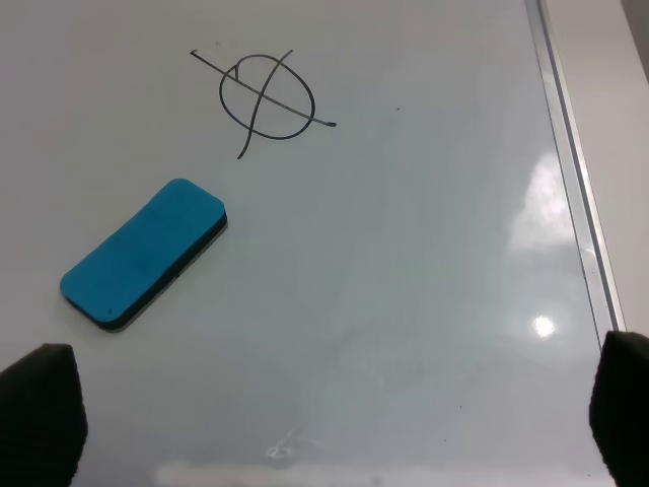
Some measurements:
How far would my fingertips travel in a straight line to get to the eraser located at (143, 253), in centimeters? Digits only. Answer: 30.8
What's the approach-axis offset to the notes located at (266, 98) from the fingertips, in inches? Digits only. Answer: 15.9
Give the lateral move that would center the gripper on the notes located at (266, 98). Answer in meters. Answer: 0.048 left
